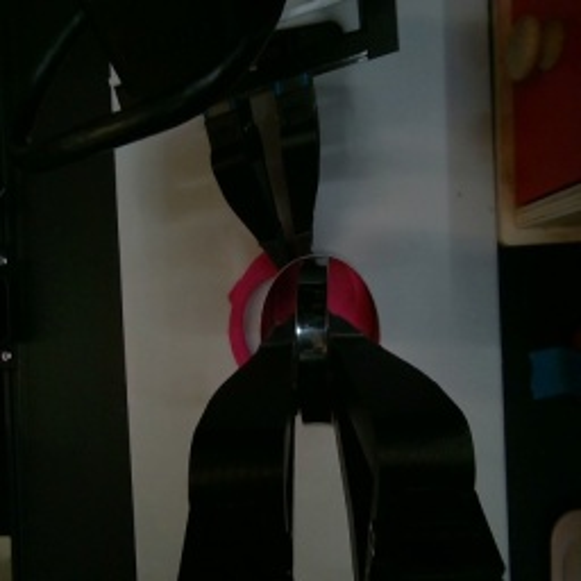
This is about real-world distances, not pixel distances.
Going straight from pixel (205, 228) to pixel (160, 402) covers 104 millimeters.
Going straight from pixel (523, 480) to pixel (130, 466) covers 280 millimeters.
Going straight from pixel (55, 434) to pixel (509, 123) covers 373 millimeters.
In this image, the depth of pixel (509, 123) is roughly 229 millimeters.
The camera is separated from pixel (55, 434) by 280 millimeters.
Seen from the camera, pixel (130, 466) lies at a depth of 271 millimeters.
